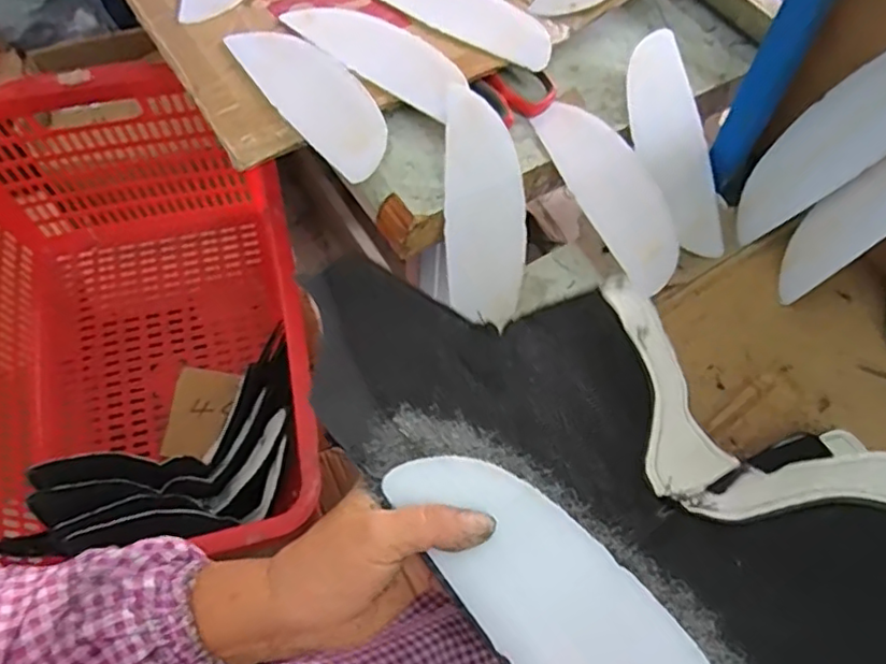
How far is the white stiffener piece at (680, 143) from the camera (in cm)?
59.5
